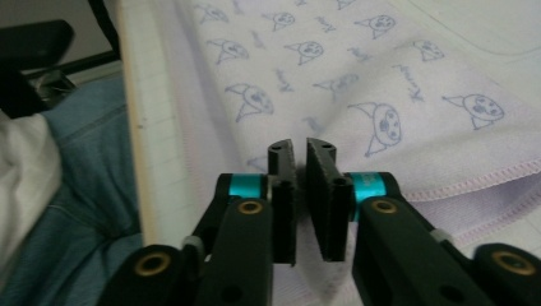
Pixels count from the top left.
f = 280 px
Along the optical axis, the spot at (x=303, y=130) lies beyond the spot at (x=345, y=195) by 9.9 cm.
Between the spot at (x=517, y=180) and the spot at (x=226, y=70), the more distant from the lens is the spot at (x=226, y=70).
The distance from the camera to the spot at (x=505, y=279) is 4.9 cm.
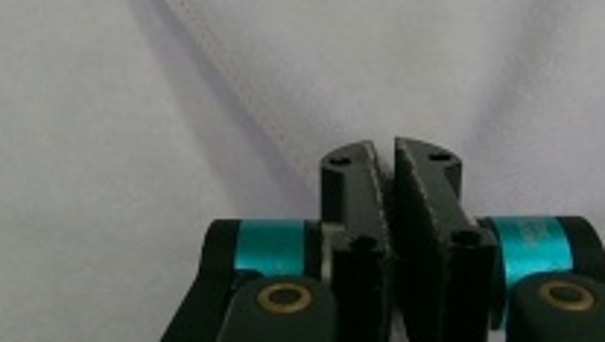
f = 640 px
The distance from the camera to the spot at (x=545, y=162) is 13.3 cm.
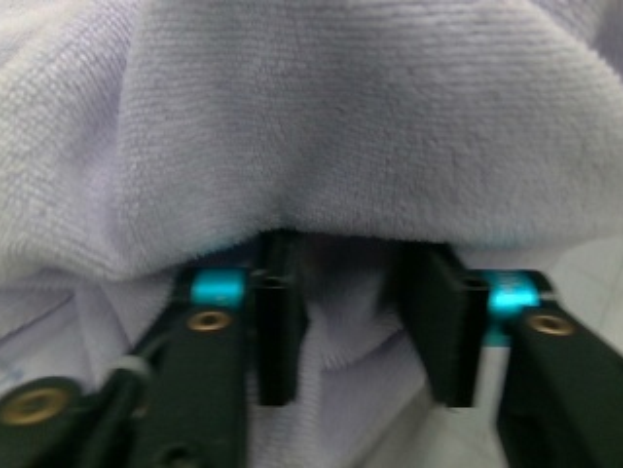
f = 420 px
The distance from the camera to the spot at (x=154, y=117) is 7.3 cm.
